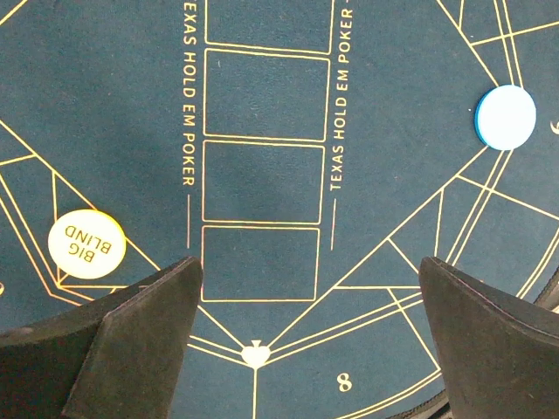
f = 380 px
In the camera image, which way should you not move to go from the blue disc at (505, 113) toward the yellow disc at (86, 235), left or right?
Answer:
Right.
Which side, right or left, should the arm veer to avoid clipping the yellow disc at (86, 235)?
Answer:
Right.
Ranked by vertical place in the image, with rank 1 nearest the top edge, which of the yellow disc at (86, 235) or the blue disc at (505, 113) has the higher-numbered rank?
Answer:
The yellow disc.
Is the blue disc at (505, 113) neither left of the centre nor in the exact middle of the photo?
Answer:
Yes.
